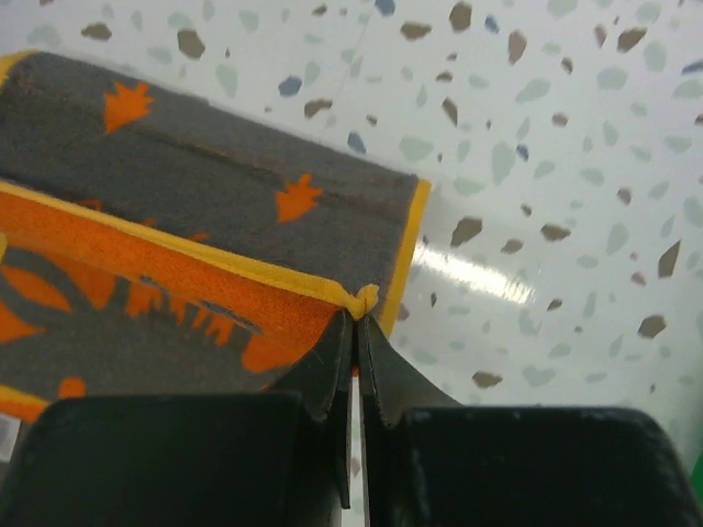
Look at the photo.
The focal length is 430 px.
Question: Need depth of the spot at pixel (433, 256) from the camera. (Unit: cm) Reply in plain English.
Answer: From the lens, the spot at pixel (433, 256) is about 28.5 centimeters away.

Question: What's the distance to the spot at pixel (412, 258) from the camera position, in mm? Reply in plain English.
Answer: The spot at pixel (412, 258) lies at roughly 271 millimeters from the camera.

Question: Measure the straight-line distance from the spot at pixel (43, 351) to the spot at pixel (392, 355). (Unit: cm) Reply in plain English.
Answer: distance from the spot at pixel (43, 351) to the spot at pixel (392, 355) is roughly 28.9 centimeters

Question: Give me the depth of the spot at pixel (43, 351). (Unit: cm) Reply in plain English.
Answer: From where the picture was taken, the spot at pixel (43, 351) is about 28.6 centimeters away.

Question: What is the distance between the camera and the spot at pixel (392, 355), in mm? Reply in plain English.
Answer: The camera sees the spot at pixel (392, 355) at a depth of 102 millimeters.

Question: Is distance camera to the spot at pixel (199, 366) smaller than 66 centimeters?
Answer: yes

